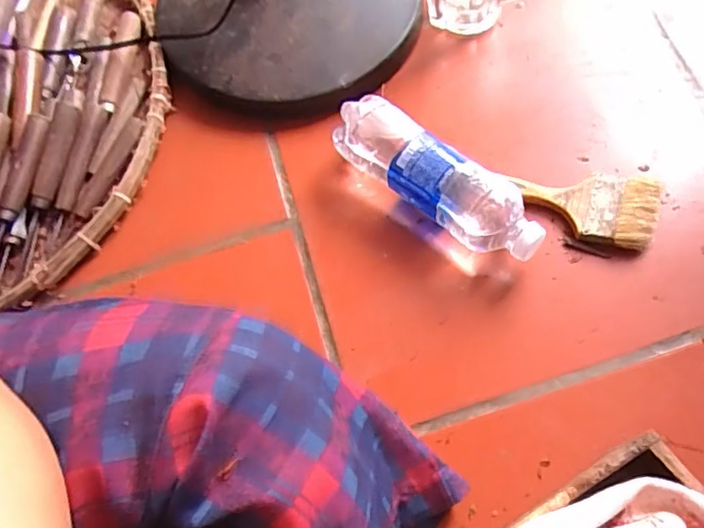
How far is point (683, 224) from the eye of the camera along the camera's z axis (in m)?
0.489

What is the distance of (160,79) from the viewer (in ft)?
2.114

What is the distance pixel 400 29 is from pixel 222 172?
9.07 inches

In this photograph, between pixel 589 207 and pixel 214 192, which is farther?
pixel 214 192

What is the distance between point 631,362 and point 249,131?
424 mm

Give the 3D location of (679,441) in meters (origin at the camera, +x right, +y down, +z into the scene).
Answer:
(0.255, 0.138, 0.409)

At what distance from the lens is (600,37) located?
590mm

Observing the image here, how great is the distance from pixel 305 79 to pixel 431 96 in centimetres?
12.2

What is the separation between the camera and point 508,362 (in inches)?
18.28

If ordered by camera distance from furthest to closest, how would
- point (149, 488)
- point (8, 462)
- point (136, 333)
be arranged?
1. point (136, 333)
2. point (149, 488)
3. point (8, 462)

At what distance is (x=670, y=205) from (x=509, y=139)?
16.5cm

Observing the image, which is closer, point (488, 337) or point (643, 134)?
point (488, 337)

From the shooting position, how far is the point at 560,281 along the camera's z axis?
48.5 cm

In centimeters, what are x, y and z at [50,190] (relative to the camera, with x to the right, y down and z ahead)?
(-27.7, -6.5, 61.0)

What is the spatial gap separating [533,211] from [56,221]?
44.4 centimetres

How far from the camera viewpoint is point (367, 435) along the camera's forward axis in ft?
1.201

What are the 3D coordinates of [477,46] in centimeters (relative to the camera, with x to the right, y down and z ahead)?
(13.5, -22.6, 62.6)

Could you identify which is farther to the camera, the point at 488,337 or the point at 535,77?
the point at 535,77

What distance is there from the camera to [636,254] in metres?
0.477

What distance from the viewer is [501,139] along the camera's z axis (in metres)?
0.569

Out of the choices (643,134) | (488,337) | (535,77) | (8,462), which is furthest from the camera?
(535,77)

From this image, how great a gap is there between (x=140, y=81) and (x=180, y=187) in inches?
4.74

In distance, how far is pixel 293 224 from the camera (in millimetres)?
563
